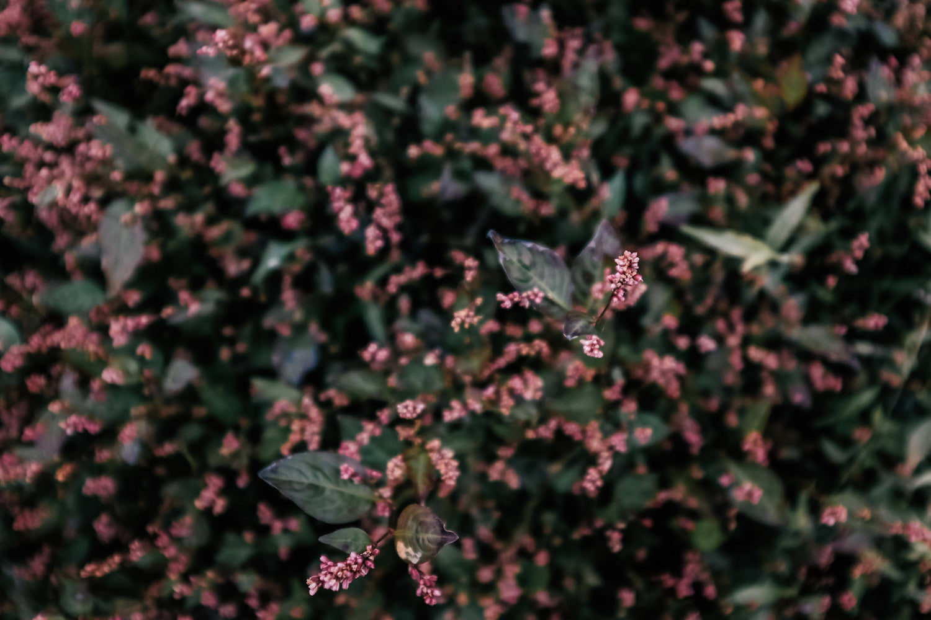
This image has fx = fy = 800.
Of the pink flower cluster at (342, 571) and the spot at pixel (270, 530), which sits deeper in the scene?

The spot at pixel (270, 530).

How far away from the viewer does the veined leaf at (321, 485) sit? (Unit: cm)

Roughly 39.5 cm.

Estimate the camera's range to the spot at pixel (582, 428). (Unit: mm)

Roughly 475 mm.

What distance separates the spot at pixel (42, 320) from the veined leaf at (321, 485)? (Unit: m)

Roughly 0.242 m.

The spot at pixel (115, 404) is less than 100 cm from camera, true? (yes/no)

Yes.

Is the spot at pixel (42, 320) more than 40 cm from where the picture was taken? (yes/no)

Yes.

